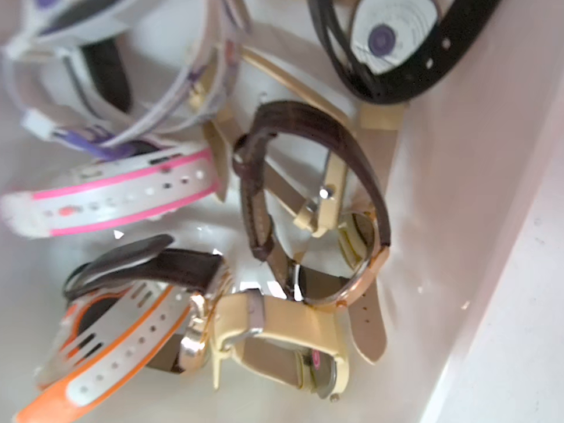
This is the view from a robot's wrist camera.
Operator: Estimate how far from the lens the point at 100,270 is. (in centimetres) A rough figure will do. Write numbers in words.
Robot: fifteen centimetres
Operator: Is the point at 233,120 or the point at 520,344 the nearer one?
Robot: the point at 233,120
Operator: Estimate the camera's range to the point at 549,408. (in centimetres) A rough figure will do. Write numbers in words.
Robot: twenty centimetres
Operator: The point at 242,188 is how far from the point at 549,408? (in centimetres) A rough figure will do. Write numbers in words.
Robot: twenty-one centimetres
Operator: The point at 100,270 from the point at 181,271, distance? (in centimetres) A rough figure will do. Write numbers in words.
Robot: three centimetres
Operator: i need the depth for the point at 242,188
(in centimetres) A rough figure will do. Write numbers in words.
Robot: thirteen centimetres
